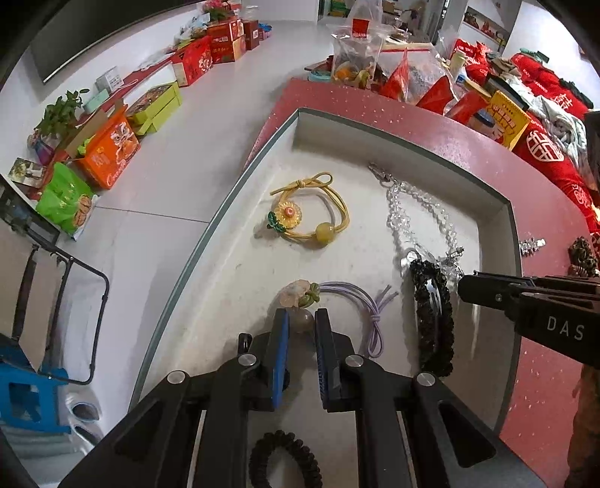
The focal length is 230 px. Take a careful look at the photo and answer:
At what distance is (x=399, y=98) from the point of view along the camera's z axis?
407 mm

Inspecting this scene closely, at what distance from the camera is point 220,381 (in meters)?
0.063

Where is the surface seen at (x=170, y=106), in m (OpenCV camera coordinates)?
(-0.832, -0.943, 1.049)

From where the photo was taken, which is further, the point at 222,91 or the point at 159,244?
the point at 222,91

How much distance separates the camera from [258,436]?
0.325ft

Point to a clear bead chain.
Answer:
(419, 222)

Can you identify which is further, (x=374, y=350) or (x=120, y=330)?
(x=120, y=330)

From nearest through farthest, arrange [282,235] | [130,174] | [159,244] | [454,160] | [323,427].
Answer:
[323,427] < [282,235] < [454,160] < [159,244] < [130,174]

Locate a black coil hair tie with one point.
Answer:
(284, 458)

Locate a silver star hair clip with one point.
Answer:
(530,246)

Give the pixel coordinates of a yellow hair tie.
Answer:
(308, 217)

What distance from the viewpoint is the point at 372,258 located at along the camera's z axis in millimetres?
147

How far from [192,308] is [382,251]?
124mm

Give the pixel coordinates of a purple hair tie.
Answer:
[359,304]

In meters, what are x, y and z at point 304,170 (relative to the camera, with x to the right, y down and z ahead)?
(0.001, -0.068, 0.174)

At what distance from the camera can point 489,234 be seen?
159 mm

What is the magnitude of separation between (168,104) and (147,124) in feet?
0.719

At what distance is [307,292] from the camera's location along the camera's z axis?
5.03 inches

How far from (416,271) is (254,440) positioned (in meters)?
0.142

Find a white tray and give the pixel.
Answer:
(503,233)

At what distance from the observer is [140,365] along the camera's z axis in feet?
1.887

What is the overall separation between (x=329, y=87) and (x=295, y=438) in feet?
1.175

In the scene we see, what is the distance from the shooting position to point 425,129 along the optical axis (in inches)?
8.80
